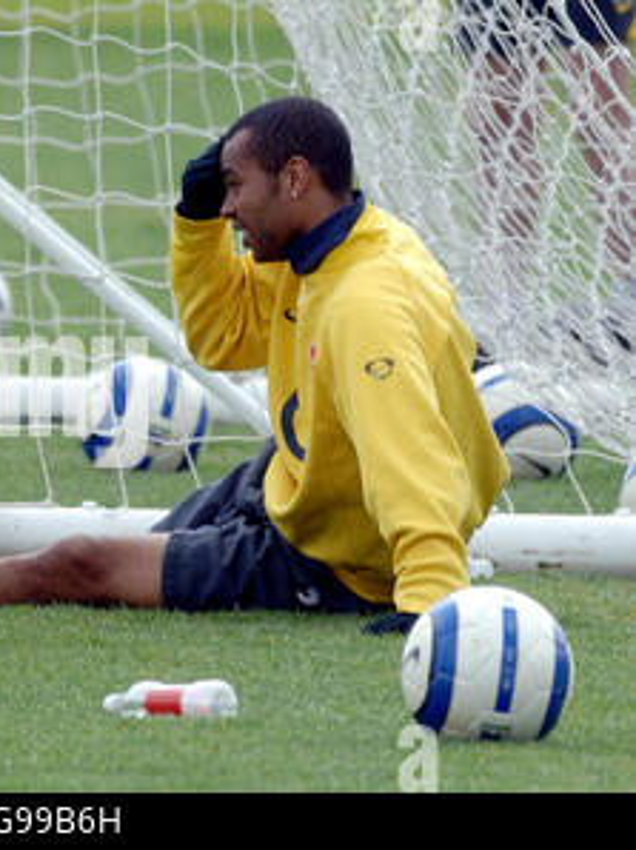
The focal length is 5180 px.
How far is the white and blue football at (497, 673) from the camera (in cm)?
889.8
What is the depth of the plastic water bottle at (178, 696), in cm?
927.3
